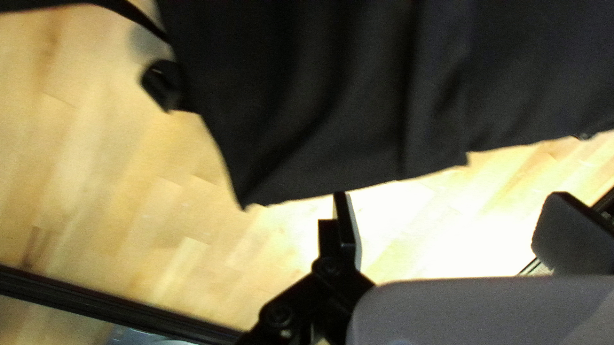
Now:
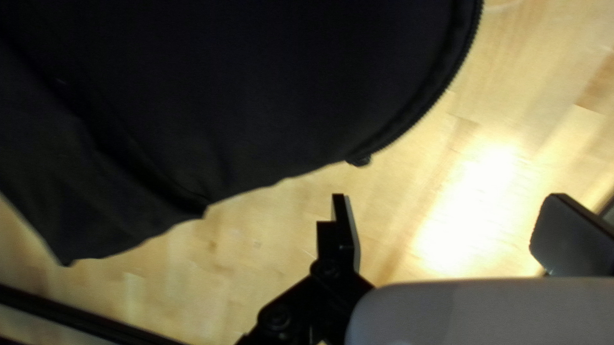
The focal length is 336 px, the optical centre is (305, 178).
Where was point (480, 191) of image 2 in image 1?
[540, 179]
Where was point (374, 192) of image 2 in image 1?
[473, 172]
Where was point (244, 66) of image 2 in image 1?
[586, 45]
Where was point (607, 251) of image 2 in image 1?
on the gripper
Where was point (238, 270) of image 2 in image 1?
hidden
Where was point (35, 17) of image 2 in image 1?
out of view
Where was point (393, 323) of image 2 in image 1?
on the gripper
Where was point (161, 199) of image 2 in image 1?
[454, 142]
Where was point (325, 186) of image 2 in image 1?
hidden
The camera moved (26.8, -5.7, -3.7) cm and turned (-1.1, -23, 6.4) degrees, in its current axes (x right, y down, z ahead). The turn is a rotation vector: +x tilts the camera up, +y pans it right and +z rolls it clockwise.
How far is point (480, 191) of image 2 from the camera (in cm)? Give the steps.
Match in image 1: (540, 179)
Lens distortion: small
With the camera's turn undone = (540, 179) rotated by (1.1, 23, -6.4) degrees = (839, 120)
Shift in x = 839 − 480 = 359 px
Pixels from centre = 839 − 305 = 534 px
Depth = (focal length × move right − pixels from centre × move ahead) ÷ shift = (336 × 26.8 − 534 × (-3.7)) ÷ 359 = (9004.8 − (-1975.8)) ÷ 359 = 10980.6 ÷ 359 = 30.6 cm
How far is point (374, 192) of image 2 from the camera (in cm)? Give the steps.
Match in image 1: (473, 172)
Lens distortion: small
With the camera's turn undone = (473, 172) rotated by (1.1, 23, -6.4) degrees = (696, 127)
Shift in x = 696 − 374 = 322 px
Pixels from centre = 696 − 305 = 391 px
Depth = (focal length × move right − pixels from centre × move ahead) ÷ shift = (336 × 26.8 − 391 × (-3.7)) ÷ 322 = (9004.8 − (-1446.7)) ÷ 322 = 10451.5 ÷ 322 = 32.5 cm
